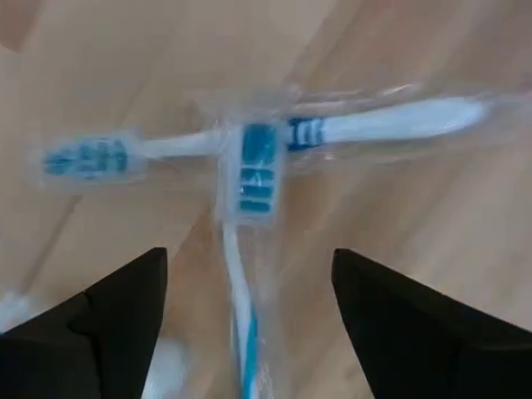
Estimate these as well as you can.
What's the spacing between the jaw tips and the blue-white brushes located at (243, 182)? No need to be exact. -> 3cm
